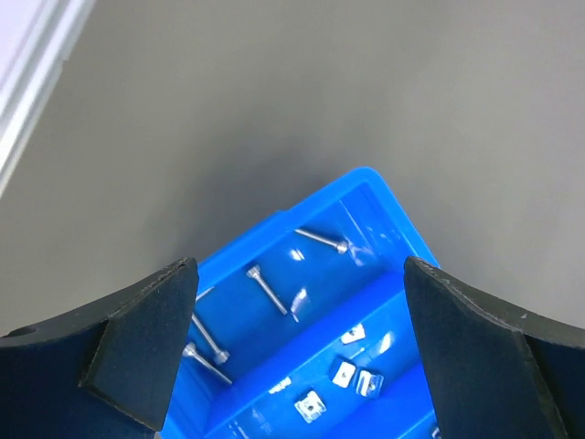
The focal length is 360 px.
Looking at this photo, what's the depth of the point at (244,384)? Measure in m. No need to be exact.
The point at (244,384) sits about 0.27 m away.
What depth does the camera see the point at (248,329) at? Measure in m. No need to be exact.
I'd say 0.29 m.
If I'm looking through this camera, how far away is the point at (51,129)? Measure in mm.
Close to 283 mm.
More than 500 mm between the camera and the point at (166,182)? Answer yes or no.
no
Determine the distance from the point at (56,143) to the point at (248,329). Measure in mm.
That's roughly 216 mm.
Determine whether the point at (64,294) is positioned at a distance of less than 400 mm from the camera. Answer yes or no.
yes
